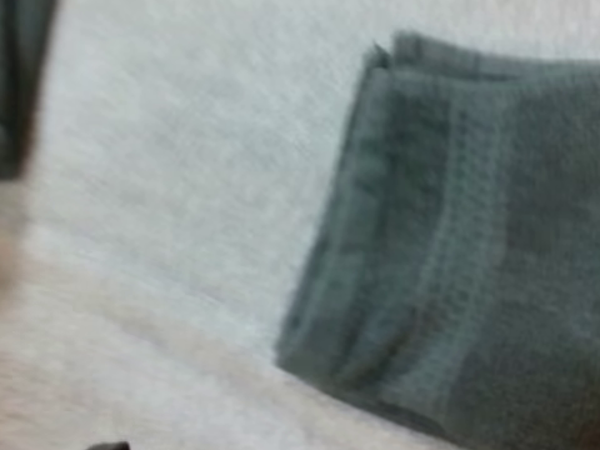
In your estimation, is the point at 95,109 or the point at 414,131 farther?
the point at 95,109

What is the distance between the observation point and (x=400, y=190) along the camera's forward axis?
322 millimetres

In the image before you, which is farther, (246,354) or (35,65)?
(35,65)

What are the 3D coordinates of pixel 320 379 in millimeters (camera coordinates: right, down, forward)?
(9, 67, 328)

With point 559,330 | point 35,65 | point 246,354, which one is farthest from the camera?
point 35,65

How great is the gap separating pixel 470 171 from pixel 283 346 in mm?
113

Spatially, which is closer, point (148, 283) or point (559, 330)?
point (559, 330)

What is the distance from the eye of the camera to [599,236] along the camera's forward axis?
0.280 meters

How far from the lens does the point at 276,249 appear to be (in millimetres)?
355

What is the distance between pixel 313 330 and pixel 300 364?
0.016 m

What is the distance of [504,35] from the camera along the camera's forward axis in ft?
1.038

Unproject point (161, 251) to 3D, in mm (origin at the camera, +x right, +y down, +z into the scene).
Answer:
(-69, 14, 388)

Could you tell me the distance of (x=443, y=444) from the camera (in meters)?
0.302

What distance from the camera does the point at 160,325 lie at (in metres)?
0.381

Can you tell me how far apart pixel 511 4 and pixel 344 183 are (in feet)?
0.337

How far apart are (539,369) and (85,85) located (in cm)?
28.9

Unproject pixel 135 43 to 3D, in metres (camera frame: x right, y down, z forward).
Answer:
(-0.088, -0.097, 0.418)

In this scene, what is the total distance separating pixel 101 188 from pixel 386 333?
0.185 metres

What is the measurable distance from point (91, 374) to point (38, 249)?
8.0 centimetres

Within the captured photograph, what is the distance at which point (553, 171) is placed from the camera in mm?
293

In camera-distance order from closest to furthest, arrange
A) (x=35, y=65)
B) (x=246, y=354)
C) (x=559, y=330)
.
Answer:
(x=559, y=330)
(x=246, y=354)
(x=35, y=65)

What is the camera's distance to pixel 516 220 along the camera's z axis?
0.297 meters

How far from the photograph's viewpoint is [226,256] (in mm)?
368
